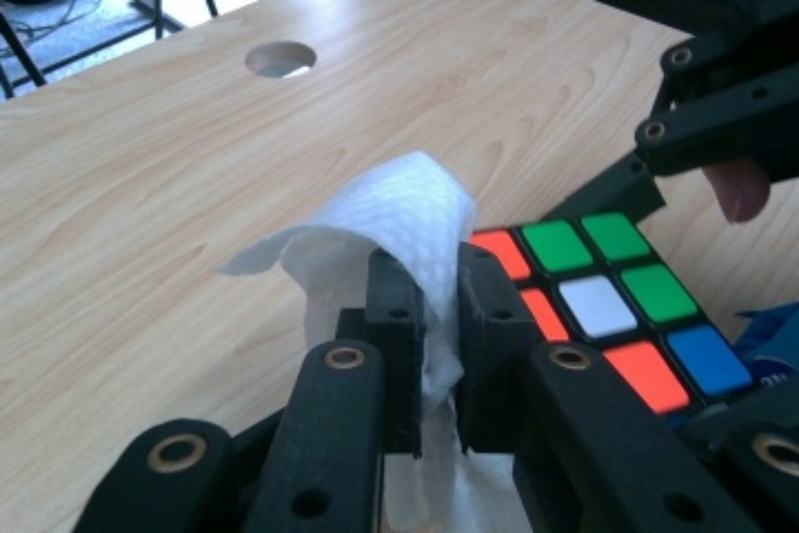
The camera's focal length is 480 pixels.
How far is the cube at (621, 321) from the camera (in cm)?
10.9
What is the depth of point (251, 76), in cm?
32.3
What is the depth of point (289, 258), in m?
0.11
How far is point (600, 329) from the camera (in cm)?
10.8
